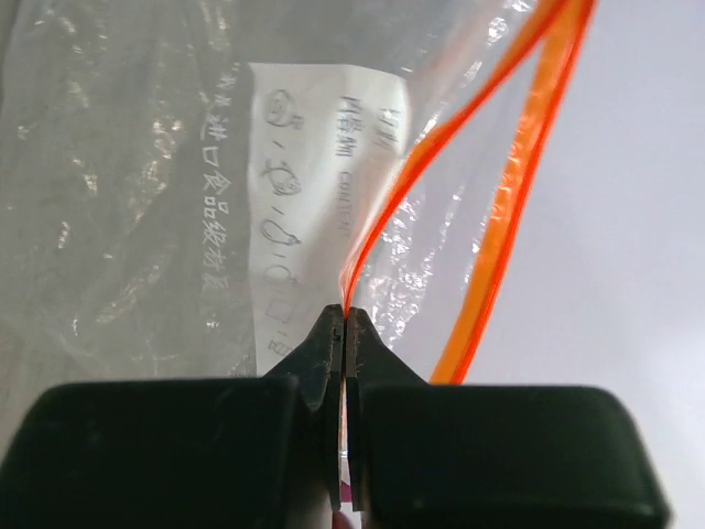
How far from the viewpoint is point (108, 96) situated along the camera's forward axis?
0.24m

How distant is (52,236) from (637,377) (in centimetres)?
59.6

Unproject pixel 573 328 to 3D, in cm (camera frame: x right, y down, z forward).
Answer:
(24.9, 7.4, 48.7)

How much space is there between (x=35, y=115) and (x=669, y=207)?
58.5cm

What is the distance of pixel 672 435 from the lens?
1.715 ft

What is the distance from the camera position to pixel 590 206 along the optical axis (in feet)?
1.54

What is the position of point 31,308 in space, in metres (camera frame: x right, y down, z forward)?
(-0.182, 0.025, 0.241)

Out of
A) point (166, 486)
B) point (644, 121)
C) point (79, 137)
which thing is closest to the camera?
point (166, 486)

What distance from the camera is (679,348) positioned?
51.7 centimetres

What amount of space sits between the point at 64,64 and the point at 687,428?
2.292 feet

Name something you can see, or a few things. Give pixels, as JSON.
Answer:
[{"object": "orange zipper", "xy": [383, 217]}]

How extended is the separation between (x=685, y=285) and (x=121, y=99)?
60.2 cm

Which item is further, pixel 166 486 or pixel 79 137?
pixel 79 137

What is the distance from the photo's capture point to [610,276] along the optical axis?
488 mm

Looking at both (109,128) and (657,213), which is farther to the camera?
(657,213)

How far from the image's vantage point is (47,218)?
23.3 cm

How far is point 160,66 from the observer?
25.7 centimetres

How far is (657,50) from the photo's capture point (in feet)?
1.50
